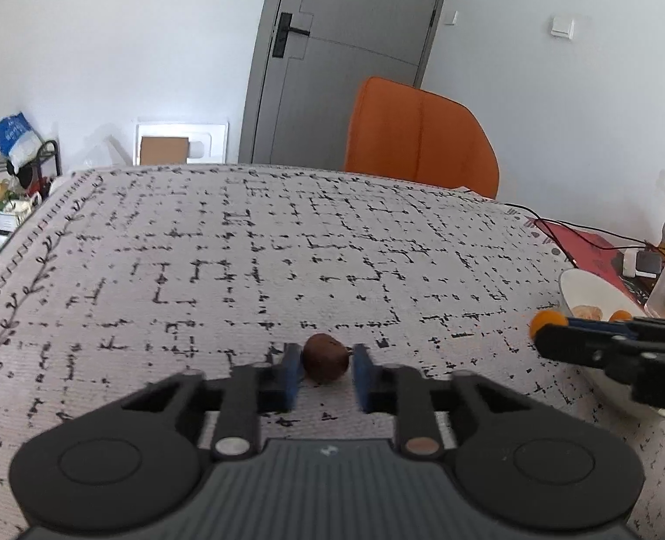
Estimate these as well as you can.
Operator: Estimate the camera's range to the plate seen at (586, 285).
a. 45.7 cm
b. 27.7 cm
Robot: b
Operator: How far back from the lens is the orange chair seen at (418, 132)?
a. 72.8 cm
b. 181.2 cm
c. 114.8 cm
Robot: a
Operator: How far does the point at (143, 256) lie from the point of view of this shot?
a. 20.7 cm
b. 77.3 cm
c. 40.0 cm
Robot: a
